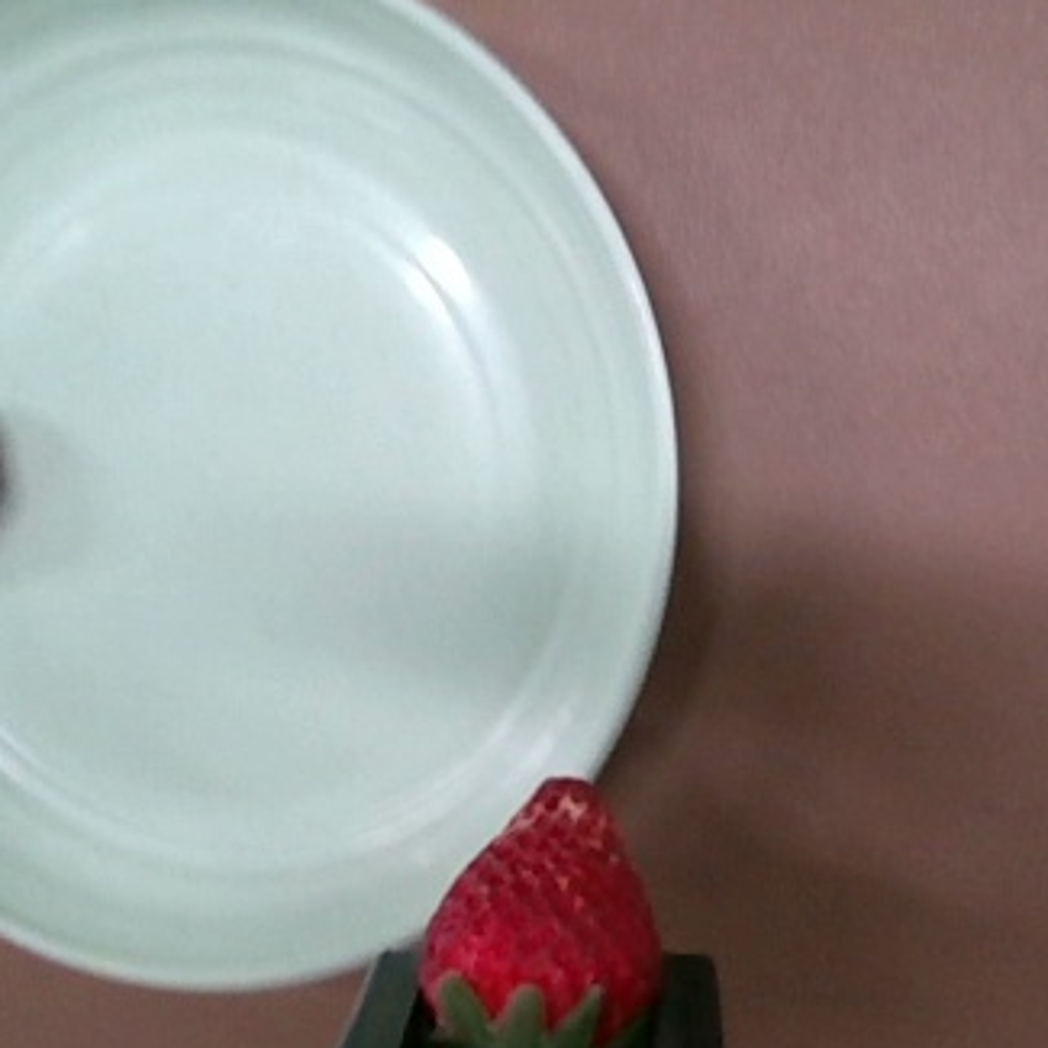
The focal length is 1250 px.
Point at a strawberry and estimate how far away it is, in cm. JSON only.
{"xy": [540, 943], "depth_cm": 14.1}
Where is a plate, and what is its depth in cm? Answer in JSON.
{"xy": [275, 285], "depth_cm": 24.6}
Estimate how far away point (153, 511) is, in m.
0.256
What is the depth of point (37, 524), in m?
0.261
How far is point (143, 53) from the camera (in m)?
0.238
